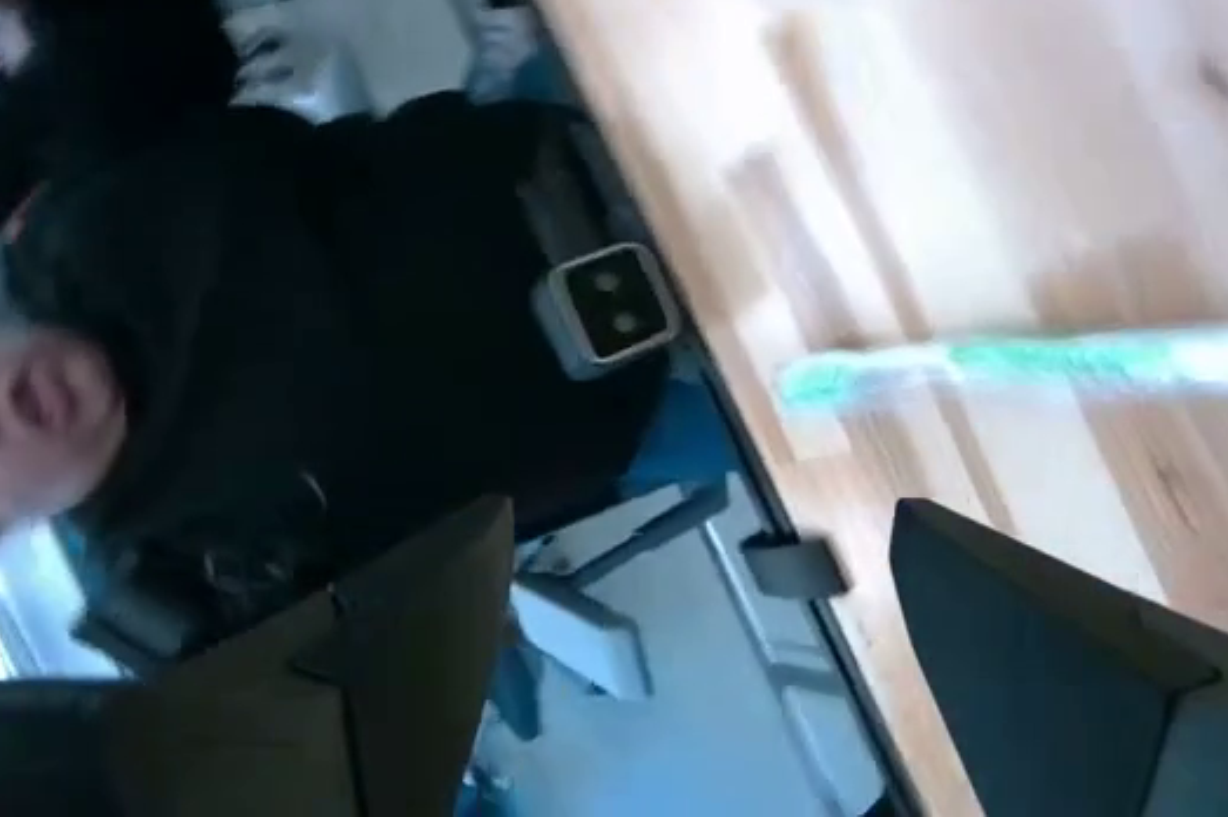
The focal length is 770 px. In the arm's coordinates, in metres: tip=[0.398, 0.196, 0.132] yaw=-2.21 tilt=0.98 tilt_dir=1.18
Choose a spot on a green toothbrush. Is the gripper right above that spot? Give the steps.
Green toothbrush: pixel (1102, 362)
Going straight down, the gripper lands at: (1167, 299)
Gap right in the picture ≈ -0.008 m
Gap up in the picture ≈ -0.021 m
Picture right, in the arm's axes = (cos(yaw), sin(yaw)) = (cos(-2.21), sin(-2.21)) = (-0.597, -0.803)
Picture up, in the arm's axes = (-sin(yaw), cos(yaw)) = (0.803, -0.597)
Move = gap right · picture right + gap up · picture up = -0.008 · (-0.597, -0.803) + (-0.021) · (0.803, -0.597) = (-0.012, 0.019) m
New position = tip + move = (0.398, 0.196) + (-0.012, 0.019) = (0.386, 0.215) m
Length of the move = √((-0.012)² + 0.019²) = 0.022 m
Lined up (within 0.02 m)? 0.022 ≥ 0.02, so no
